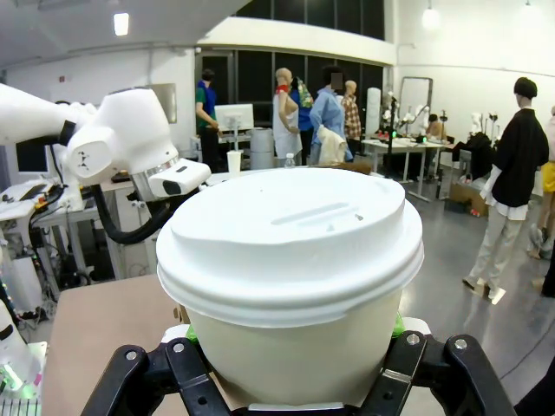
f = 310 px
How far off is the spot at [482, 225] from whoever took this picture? 139.9 in
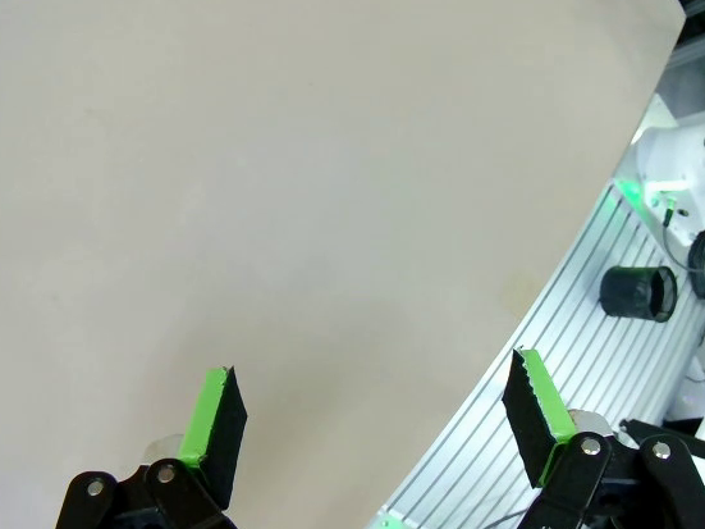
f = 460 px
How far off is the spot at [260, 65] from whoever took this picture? 14.6 in
